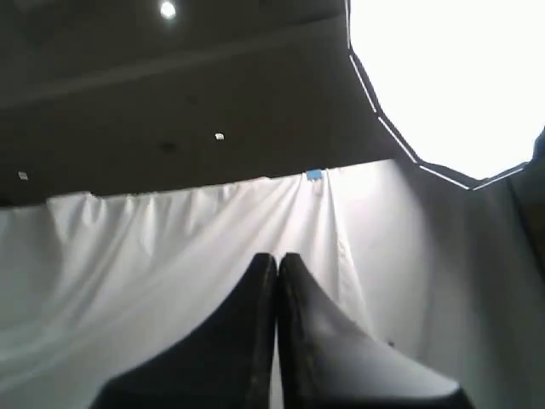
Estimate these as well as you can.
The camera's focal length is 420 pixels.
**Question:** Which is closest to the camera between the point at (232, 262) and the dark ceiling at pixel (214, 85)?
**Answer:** point at (232, 262)

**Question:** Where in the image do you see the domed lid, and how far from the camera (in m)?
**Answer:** Not in this picture

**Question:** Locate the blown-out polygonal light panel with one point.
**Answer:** (451, 77)

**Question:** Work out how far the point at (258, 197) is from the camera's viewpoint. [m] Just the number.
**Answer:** 1.27

